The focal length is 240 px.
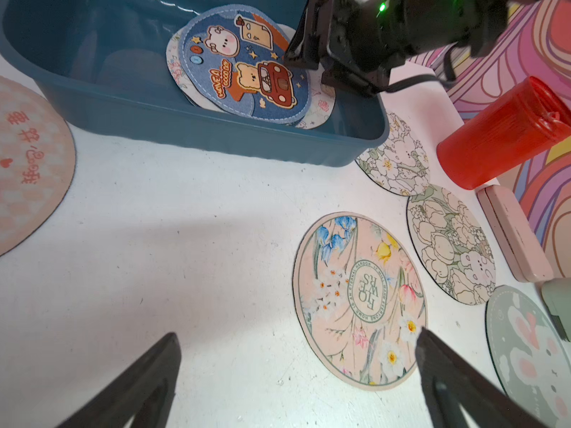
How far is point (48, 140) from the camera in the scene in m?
0.211

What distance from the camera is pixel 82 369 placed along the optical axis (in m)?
0.165

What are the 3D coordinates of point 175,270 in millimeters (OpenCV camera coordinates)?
(-94, 44, 208)

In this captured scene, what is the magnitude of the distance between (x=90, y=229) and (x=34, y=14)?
6.69 inches

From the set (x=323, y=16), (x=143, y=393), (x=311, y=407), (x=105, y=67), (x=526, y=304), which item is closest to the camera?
(x=143, y=393)

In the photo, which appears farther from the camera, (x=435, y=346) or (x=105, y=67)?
(x=105, y=67)

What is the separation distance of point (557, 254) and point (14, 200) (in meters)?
0.813

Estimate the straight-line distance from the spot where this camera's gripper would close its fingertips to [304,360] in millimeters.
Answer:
144

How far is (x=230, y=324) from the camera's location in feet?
0.681

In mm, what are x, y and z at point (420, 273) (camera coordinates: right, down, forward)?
(179, 73, 312)

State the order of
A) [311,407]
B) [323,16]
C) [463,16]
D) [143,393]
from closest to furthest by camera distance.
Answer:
[143,393] → [463,16] → [311,407] → [323,16]

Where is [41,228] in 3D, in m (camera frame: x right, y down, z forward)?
(-0.183, 0.010, 0.187)

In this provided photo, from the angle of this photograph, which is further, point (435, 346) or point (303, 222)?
point (303, 222)

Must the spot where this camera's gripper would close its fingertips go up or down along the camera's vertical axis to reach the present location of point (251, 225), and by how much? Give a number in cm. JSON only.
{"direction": "up", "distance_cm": 3.8}

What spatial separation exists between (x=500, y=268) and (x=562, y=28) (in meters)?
0.469

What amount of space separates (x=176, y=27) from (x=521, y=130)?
498mm

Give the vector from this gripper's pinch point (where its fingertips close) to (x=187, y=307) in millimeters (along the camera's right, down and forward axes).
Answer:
(-84, 22, 105)

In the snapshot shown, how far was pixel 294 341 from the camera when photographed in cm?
22.2

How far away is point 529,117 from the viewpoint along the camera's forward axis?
32.1 centimetres

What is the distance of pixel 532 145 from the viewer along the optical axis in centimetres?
33.8

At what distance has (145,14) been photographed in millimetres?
299

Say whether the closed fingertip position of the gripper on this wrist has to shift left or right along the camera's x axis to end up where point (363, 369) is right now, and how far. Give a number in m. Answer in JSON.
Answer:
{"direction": "right", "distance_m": 0.072}

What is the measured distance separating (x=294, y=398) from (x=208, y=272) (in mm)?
123

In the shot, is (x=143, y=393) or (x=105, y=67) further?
(x=105, y=67)

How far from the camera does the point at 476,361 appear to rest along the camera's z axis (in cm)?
28.8

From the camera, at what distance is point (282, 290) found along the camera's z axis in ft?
0.774

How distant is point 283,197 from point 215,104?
0.127 m
